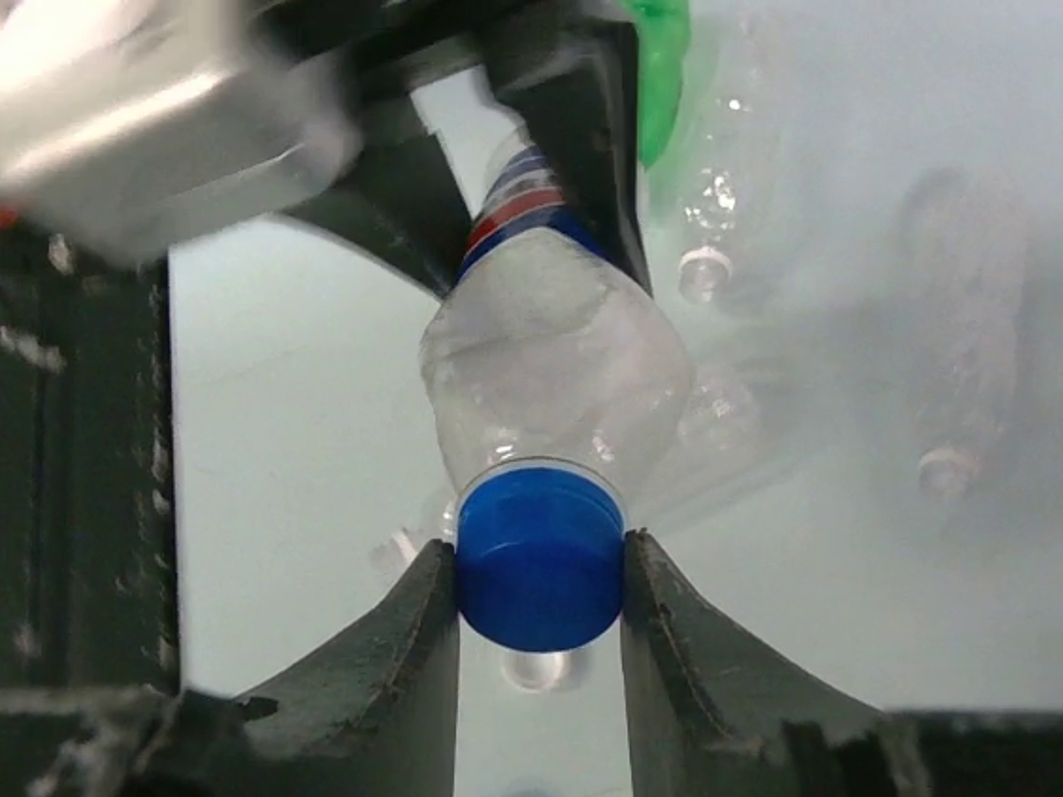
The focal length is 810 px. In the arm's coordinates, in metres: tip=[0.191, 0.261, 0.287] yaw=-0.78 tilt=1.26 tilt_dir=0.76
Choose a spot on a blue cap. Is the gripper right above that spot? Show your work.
Blue cap: at (541, 517)
Spot straight below the gripper: (542, 550)
Error right in the picture ≈ -0.003 m
Error up in the picture ≈ 0.000 m
Picture right, in the arm's axes = (cos(yaw), sin(yaw)) = (cos(-0.78), sin(-0.78)) = (0.711, -0.703)
Picture up, in the arm's axes = (-sin(yaw), cos(yaw)) = (0.703, 0.711)
Move = error right × picture right + error up × picture up = -0.003 × (0.711, -0.703) + 0.000 × (0.703, 0.711) = (-0.002, 0.002) m
Goal = tip + move = (0.191, 0.261) + (-0.002, 0.002) = (0.189, 0.263) m
Length of the move = √((-0.002)² + 0.002²) = 0.003 m
Lined up (within 0.02 m)? 0.003 < 0.02, so yes
